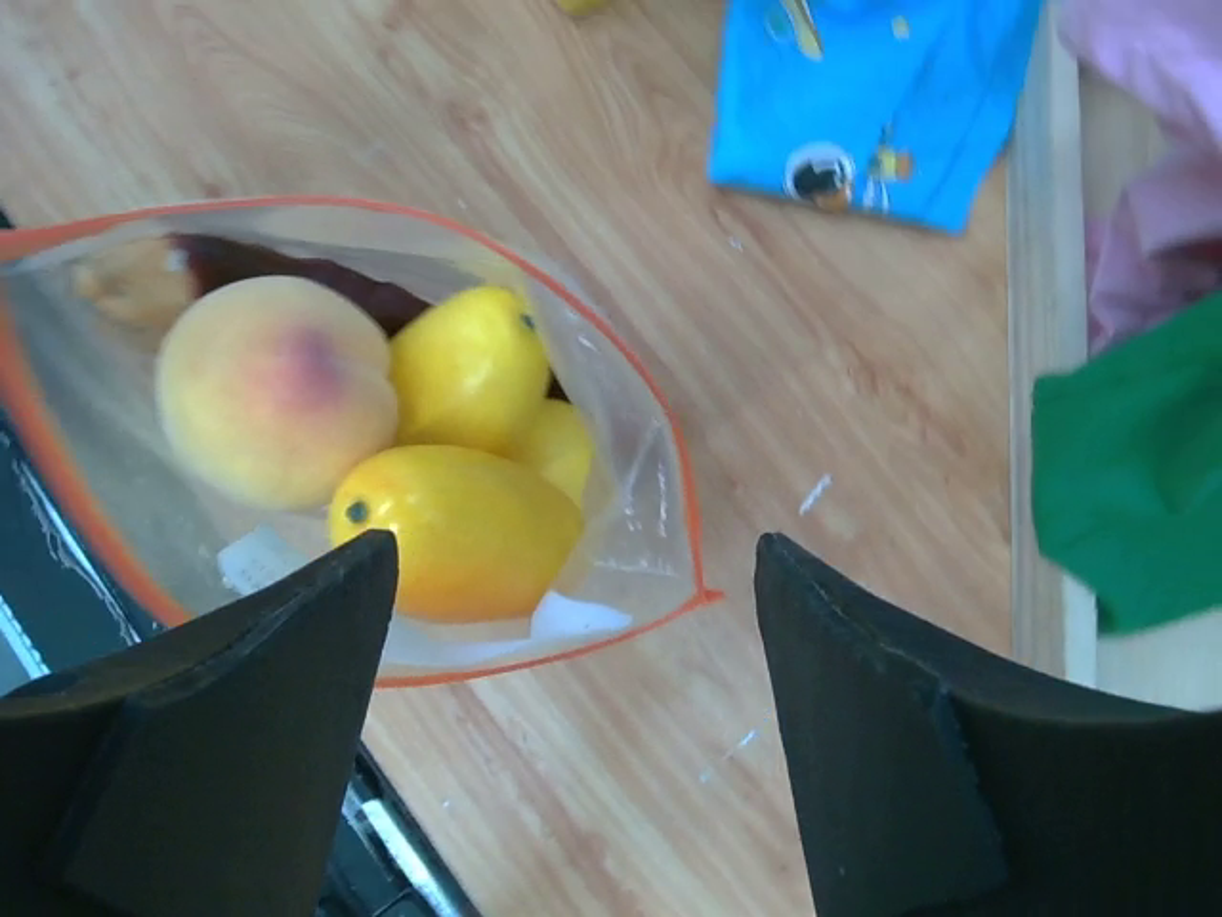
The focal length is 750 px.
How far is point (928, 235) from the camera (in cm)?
44.1
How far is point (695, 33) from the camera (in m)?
0.464
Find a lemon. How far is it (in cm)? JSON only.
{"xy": [485, 533], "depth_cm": 24.6}
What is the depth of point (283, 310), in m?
0.230
